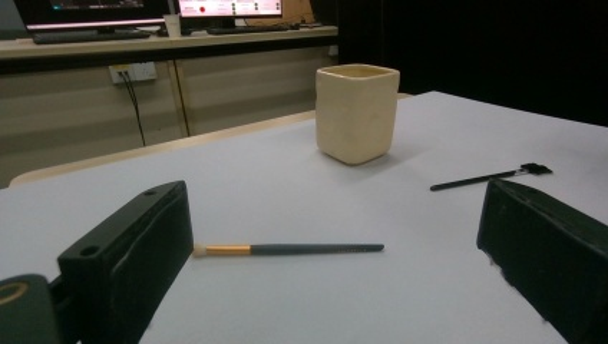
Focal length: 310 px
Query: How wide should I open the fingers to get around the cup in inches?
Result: 3.9 inches.
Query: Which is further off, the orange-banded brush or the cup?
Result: The cup.
